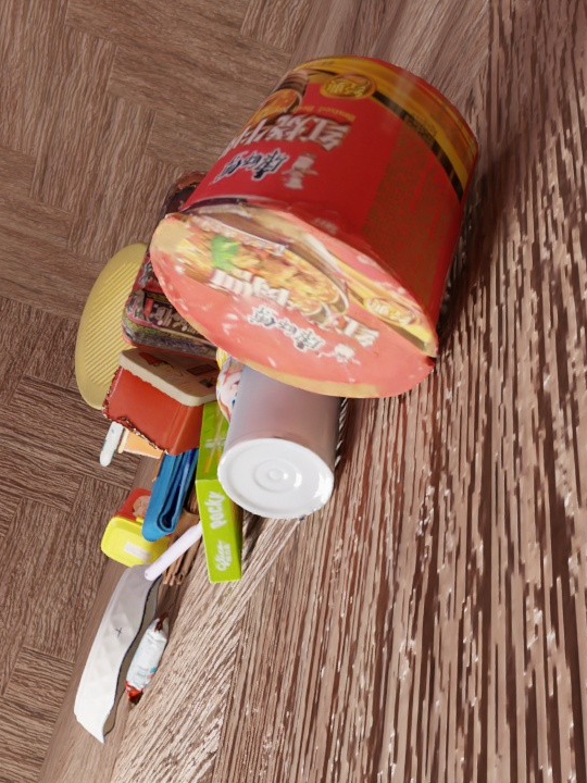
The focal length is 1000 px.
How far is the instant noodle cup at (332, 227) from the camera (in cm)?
46.6
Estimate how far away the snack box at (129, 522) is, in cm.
121.6
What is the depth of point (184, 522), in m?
1.047
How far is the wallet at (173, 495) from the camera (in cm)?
105.5
